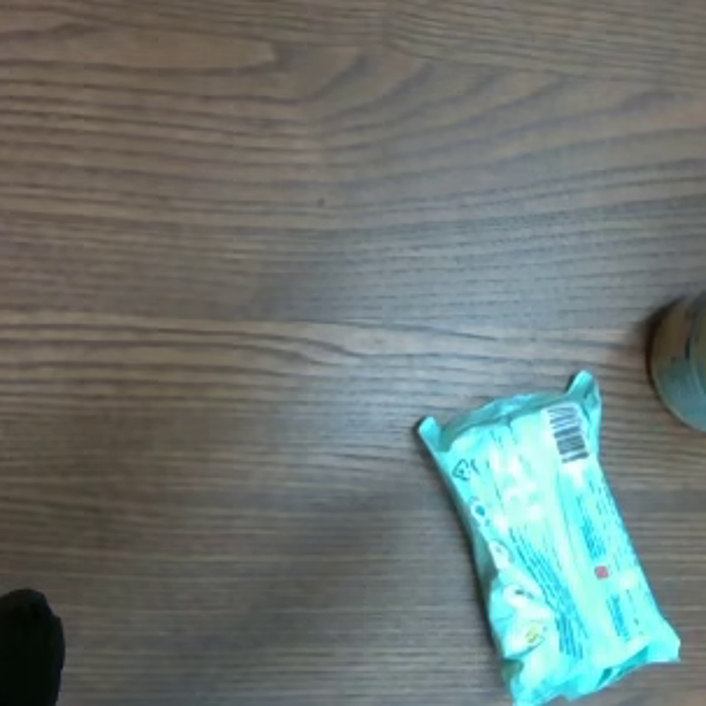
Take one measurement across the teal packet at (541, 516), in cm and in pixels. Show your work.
Real size ≈ 12.6 cm
Opposite edges: (504, 398), (597, 689)
Apparent size = √((597 − 504)² + (689 − 398)²) = 305 px
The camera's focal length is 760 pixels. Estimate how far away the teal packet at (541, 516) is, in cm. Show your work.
Depth = focal length × real size ÷ apparent size = 760 × 12.6 ÷ 305 = 31.4 cm
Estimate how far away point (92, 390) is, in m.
0.306
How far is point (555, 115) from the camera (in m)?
0.353
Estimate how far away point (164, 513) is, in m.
0.308
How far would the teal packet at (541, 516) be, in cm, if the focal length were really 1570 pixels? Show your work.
Depth = focal length × real size ÷ apparent size = 1570 × 12.6 ÷ 305 = 64.9 cm
